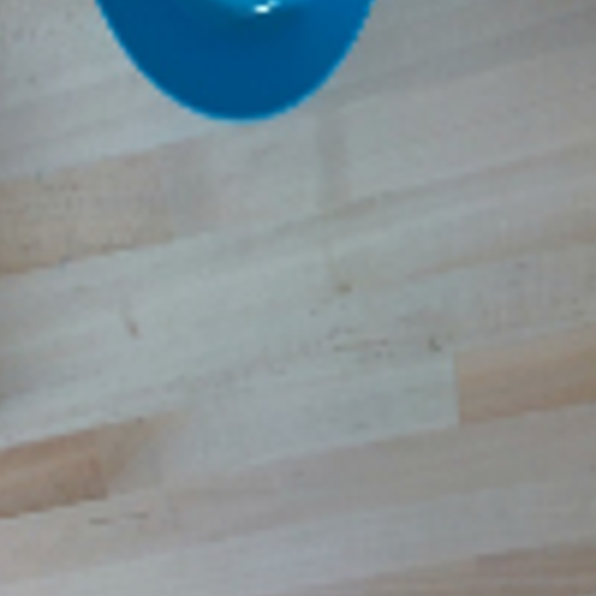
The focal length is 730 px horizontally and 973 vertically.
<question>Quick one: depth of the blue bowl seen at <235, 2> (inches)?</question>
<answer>around 12.4 inches</answer>
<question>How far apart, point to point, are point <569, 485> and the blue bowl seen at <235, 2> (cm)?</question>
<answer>around 26.8 centimeters</answer>
